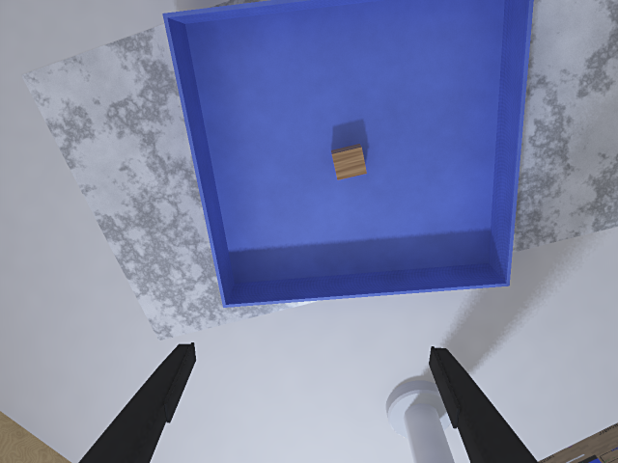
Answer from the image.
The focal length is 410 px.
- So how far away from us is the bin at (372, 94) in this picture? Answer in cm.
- 42.4 centimetres
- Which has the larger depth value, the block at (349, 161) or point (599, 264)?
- Point (599, 264)
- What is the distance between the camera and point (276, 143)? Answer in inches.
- 17.5 inches
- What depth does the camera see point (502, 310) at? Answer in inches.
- 20.3 inches
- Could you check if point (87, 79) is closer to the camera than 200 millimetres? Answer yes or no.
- No
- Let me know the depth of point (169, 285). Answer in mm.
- 516 millimetres
